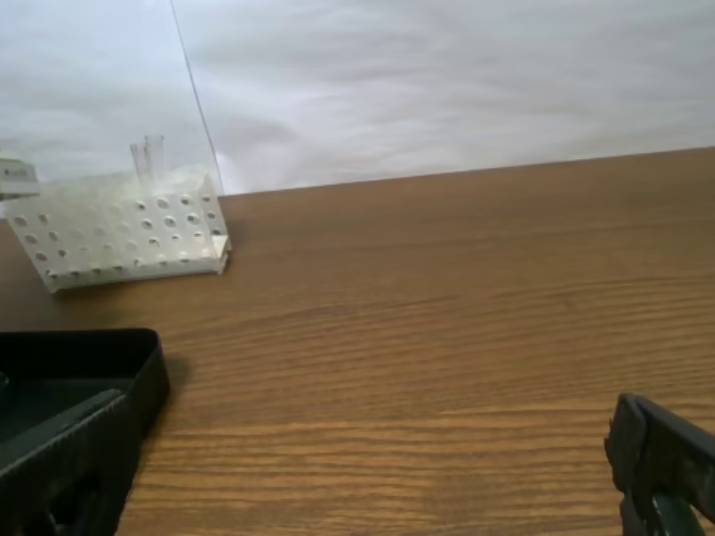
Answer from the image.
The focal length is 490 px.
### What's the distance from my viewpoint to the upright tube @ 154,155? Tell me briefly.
61.1 cm.

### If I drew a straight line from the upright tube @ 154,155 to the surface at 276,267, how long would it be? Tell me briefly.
Approximately 25.6 cm.

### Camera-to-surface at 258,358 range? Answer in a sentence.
I'd say 37.2 cm.

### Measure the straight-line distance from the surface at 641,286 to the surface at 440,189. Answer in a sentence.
The distance is about 26.1 cm.

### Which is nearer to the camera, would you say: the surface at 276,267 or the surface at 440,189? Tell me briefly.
The surface at 276,267.

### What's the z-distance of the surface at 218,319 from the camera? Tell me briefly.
Estimated at 41.9 cm.

